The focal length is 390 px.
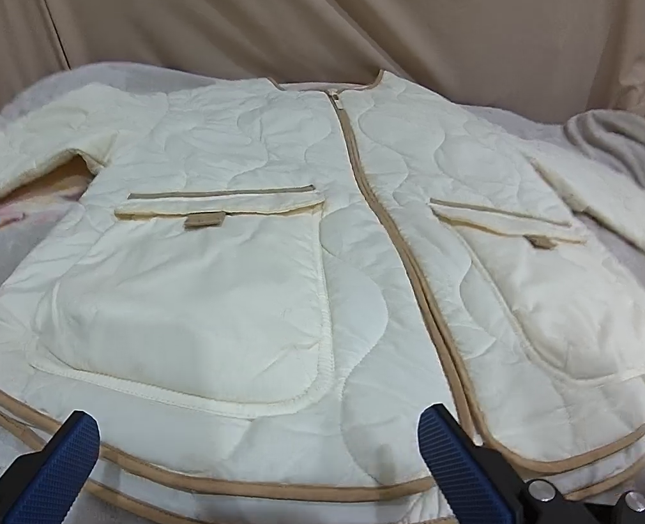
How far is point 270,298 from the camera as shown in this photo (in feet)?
0.601

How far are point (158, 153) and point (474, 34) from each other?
0.553 metres

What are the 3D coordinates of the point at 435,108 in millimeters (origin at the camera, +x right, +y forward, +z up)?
(161, 498, 212)

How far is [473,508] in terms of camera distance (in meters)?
0.073

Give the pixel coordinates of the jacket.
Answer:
(257, 277)

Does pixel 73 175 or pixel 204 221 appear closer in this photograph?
pixel 204 221

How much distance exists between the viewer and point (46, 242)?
192 mm

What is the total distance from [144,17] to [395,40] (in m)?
0.395

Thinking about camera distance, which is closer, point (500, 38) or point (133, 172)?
point (133, 172)

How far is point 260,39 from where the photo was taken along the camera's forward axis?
53.8 centimetres

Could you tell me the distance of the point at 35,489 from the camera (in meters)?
0.056

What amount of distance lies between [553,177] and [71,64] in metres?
0.735

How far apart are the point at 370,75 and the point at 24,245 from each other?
0.569 m

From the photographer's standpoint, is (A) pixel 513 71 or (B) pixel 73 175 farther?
(A) pixel 513 71

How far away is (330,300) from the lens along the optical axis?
19.7 centimetres

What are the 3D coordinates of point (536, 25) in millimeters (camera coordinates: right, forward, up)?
(402, 529, 424)

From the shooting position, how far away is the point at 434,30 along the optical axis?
541 mm

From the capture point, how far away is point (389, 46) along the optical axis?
564mm
